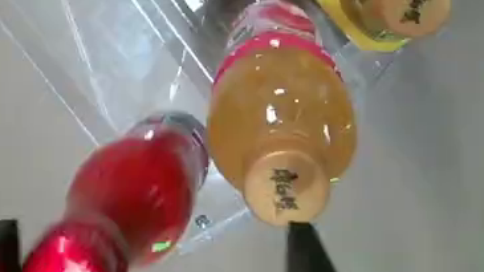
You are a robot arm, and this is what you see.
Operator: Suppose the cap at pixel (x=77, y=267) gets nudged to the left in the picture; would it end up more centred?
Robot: no
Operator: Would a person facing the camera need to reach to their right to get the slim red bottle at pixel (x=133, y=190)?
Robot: yes
